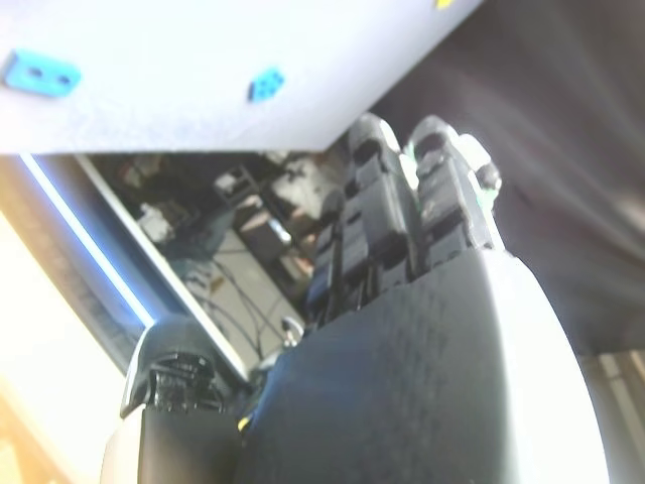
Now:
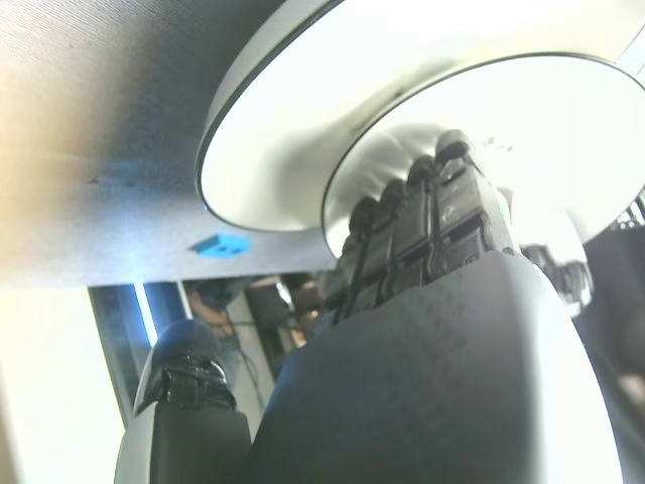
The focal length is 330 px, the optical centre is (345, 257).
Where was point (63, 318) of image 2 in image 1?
out of view
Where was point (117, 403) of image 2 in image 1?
[77, 309]
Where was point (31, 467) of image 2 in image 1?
[10, 377]
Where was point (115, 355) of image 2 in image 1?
[59, 268]
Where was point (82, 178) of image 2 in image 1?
out of view
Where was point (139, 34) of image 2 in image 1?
out of view
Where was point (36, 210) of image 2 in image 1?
out of view
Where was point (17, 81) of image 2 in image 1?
out of view
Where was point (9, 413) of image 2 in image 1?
out of view
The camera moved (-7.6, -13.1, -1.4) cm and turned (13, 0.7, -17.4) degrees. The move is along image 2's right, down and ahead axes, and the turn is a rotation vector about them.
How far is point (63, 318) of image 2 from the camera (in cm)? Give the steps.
In image 1: out of view, so can't triangulate
Depth ≈ 40.9 cm
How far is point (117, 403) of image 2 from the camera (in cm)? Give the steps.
In image 1: (77, 309)
Lens distortion: small
With the camera's turn undone = (77, 309) rotated by (-13, -0.7, 17.4) degrees = (46, 300)
Shift in y = 300 − 403 = -103 px
Pixels from centre = 300 − 257 = 43 px
Depth = (focal length × move down − pixels from centre × move ahead) / shift = (330 × (-13.1) − 43 × (-1.4)) / (-103) = (-4323 − (-60.2)) / (-103) = -4262.8 / (-103) = 41.4 cm
